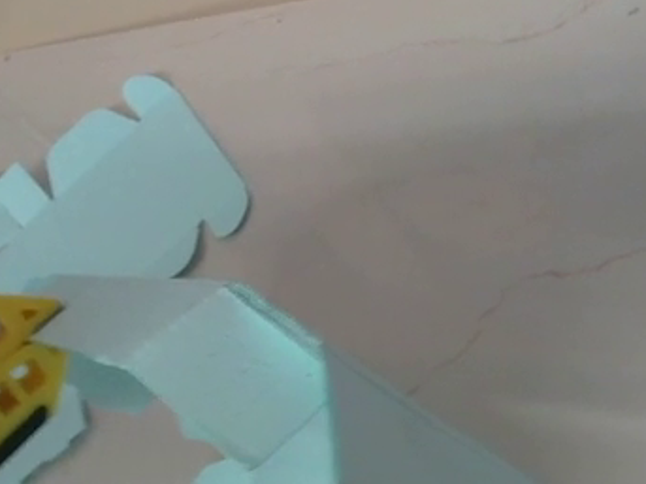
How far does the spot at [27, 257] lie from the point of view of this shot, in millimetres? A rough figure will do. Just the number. 615
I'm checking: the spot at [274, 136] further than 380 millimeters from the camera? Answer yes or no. yes
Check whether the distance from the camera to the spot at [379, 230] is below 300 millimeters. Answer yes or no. no
